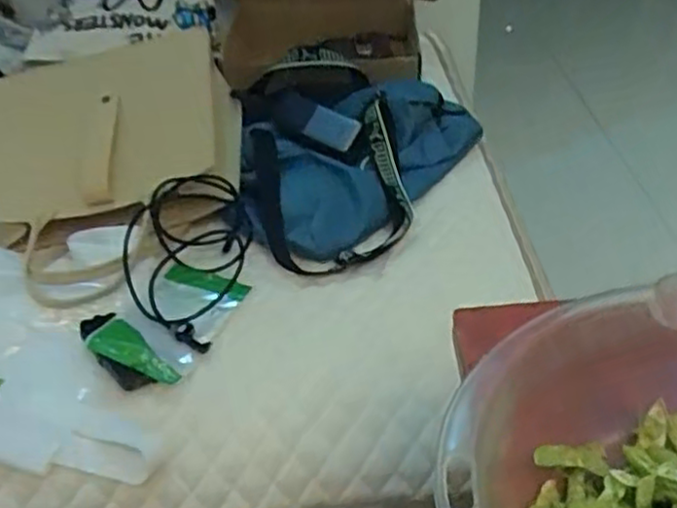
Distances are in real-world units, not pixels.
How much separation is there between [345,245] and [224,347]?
214mm

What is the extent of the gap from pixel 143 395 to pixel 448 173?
50.7 centimetres

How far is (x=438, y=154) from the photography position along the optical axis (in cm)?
98.2

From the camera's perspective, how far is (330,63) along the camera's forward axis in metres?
1.06

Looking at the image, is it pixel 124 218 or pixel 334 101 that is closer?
pixel 124 218

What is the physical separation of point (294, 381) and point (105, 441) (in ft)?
0.65

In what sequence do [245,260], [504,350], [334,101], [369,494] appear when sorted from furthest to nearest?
[334,101] → [245,260] → [369,494] → [504,350]

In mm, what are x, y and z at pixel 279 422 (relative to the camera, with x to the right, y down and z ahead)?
(-60, 174, 724)

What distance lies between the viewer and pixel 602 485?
0.37 metres

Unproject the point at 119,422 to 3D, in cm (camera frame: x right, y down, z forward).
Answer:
(-22.4, 17.3, 72.8)

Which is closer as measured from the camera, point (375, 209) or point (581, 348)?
point (581, 348)

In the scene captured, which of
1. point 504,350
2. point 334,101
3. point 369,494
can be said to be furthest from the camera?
point 334,101

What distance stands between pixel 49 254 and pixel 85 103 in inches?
12.86

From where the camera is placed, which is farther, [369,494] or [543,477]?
[369,494]

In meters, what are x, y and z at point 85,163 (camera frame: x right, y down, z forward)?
(-0.426, -0.153, 1.202)

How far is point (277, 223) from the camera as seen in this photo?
2.965ft

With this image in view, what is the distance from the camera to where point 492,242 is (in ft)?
2.69

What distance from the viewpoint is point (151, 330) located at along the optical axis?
2.536ft

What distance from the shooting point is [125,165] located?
1224mm

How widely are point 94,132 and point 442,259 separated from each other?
646mm

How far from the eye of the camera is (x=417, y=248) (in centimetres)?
86.6

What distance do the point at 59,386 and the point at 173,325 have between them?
0.13 metres

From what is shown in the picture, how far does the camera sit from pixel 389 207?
35.43 inches
